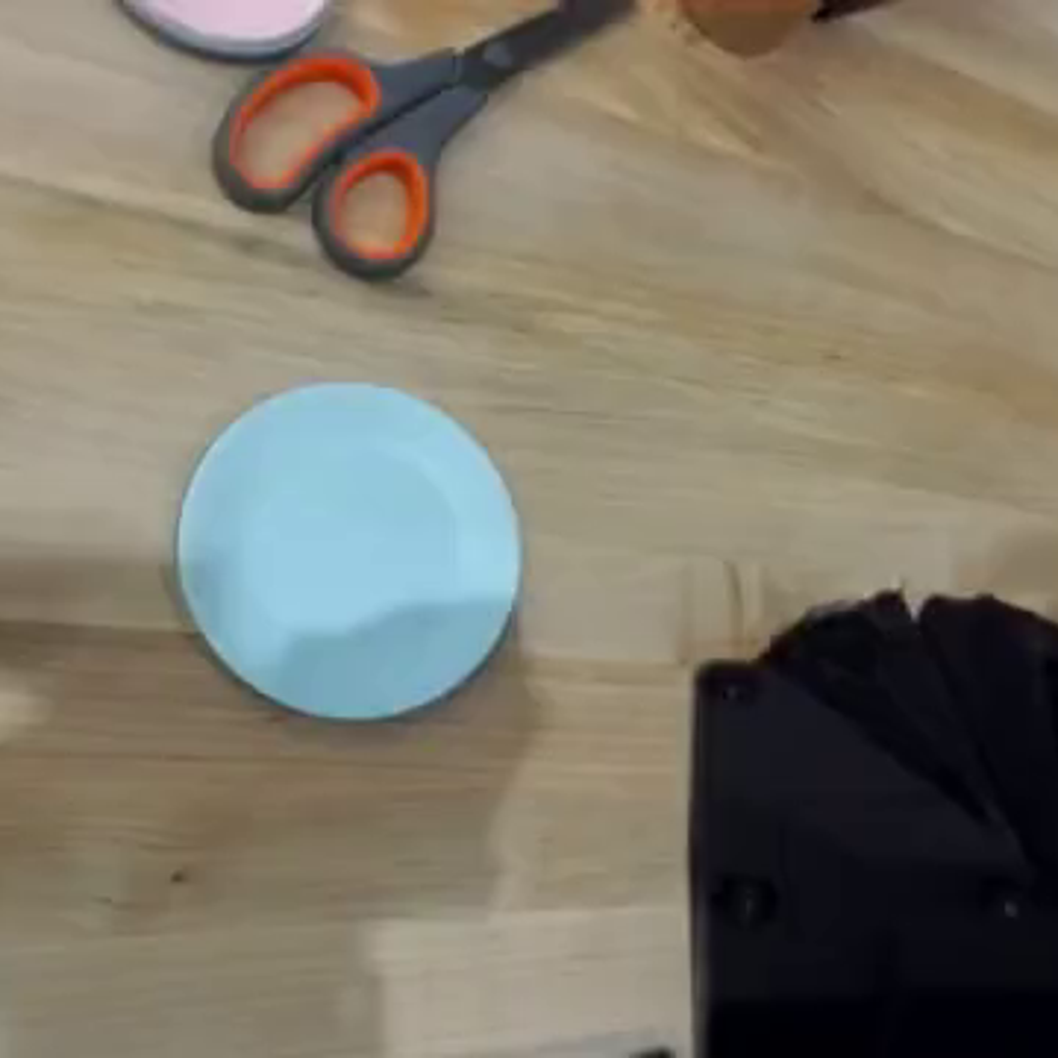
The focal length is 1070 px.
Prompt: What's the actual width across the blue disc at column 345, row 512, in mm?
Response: 114 mm, roughly.

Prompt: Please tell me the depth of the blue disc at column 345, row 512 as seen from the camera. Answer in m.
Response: It's roughly 0.367 m from the lens.

